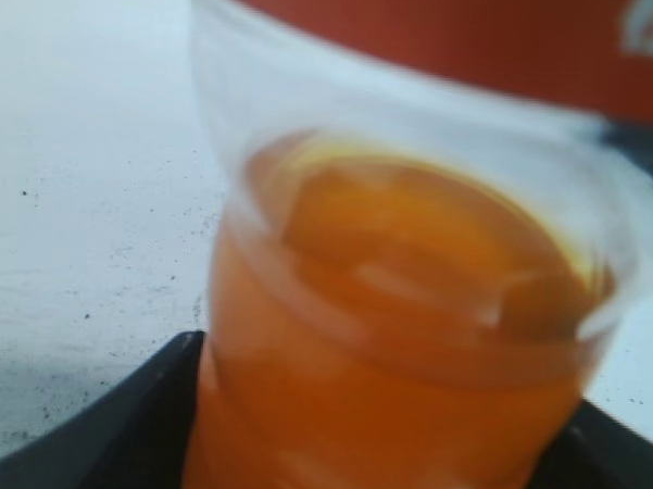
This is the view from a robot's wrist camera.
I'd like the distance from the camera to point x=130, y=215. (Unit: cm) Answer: The camera is 20.8 cm from point x=130, y=215.
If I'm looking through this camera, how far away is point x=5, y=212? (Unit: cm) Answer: Somewhere near 19.7 cm.
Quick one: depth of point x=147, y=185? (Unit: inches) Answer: Roughly 8.9 in from the viewpoint.
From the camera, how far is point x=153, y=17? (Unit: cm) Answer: 37.4 cm, roughly.
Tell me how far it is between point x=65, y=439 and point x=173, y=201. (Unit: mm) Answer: Straight line: 156 mm.
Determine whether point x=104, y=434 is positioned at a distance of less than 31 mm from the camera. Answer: no
